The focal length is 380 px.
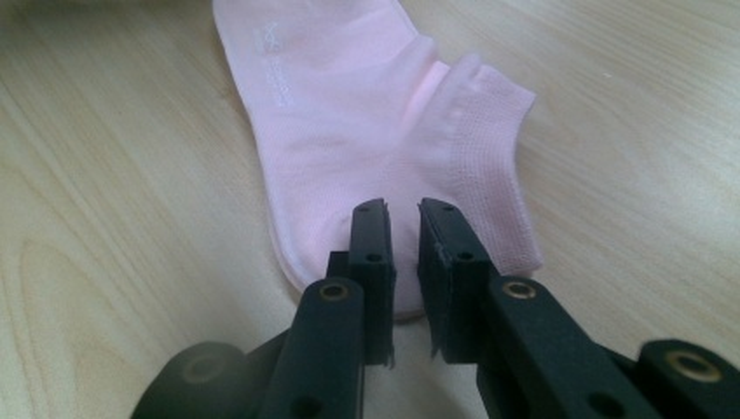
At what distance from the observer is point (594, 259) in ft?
0.380

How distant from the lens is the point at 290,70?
15.7 centimetres

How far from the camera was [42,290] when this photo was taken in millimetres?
109

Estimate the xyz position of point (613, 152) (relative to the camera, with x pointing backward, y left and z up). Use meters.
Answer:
(-0.138, -0.090, 0.021)

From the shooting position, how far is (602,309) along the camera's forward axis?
108 mm

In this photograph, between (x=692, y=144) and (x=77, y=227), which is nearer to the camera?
(x=77, y=227)

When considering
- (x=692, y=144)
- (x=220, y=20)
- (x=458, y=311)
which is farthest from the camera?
(x=220, y=20)

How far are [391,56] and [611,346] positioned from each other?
13.2 centimetres

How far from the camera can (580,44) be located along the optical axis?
0.172 m

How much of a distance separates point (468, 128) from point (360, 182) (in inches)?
1.61

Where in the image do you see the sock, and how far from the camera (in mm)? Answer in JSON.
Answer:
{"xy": [367, 131], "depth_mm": 131}

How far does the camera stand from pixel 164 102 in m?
0.150

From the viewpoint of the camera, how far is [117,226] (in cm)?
12.0

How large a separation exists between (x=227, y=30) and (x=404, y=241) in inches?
4.99

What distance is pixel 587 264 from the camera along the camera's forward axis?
0.115m

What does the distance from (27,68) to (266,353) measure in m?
0.180

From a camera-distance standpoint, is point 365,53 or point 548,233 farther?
point 365,53

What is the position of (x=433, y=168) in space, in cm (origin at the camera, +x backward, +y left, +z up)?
(-11.8, -2.0, 1.3)
